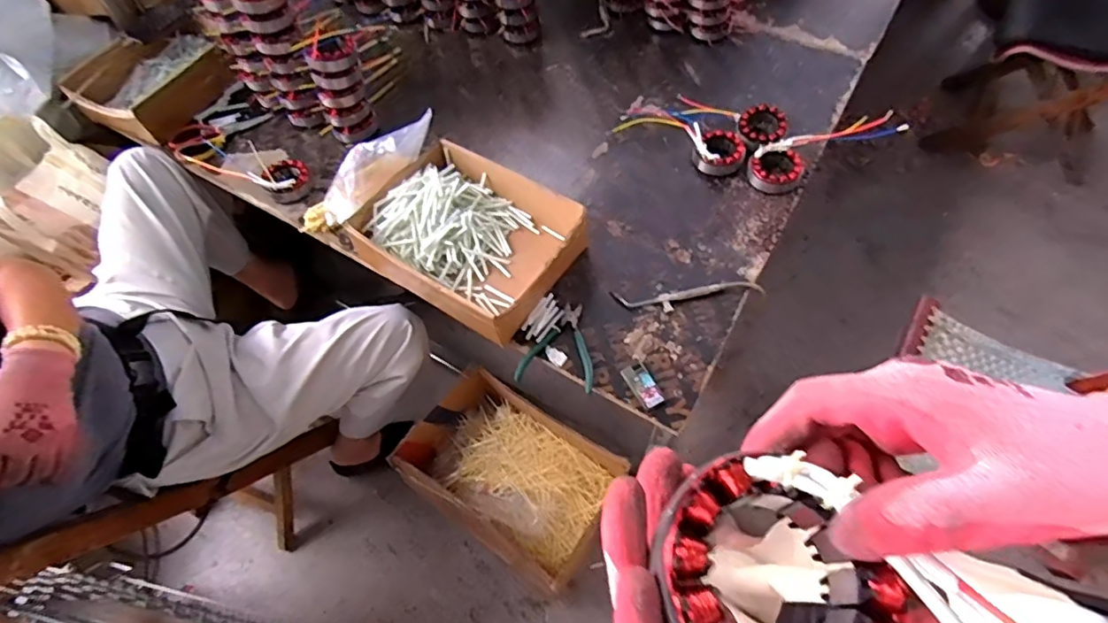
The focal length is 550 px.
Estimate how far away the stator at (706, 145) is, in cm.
101.7
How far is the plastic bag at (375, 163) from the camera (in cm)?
94.1
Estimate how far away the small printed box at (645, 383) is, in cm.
78.4
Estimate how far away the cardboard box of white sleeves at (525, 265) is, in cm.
90.1
